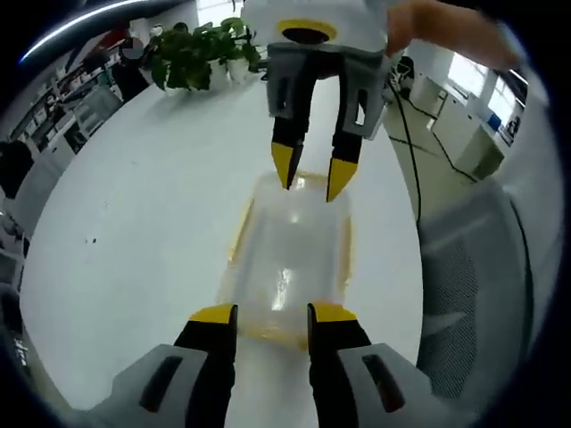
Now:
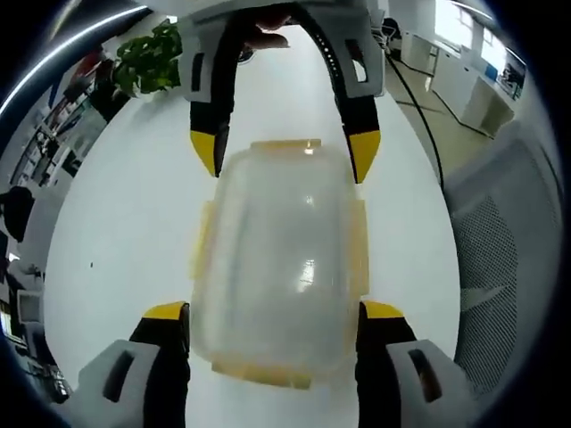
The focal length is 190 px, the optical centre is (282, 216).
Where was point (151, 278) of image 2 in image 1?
[163, 262]
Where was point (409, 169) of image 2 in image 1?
[392, 207]
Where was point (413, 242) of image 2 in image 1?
[387, 262]
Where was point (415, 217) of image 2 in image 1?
[391, 244]
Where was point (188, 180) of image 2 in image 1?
[210, 183]
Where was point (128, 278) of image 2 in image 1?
[136, 259]
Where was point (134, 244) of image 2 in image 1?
[147, 229]
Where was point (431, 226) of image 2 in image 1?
[403, 253]
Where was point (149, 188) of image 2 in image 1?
[168, 181]
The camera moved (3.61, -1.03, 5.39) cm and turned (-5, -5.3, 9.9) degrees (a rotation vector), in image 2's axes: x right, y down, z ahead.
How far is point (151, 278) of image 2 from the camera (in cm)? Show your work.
Same point in image 1: (163, 262)
Lens distortion: too large to triangulate
Estimated depth: about 20.0 cm
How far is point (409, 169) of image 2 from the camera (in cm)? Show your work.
Same point in image 1: (392, 207)
Lens distortion: too large to triangulate
Estimated depth: about 20.5 cm
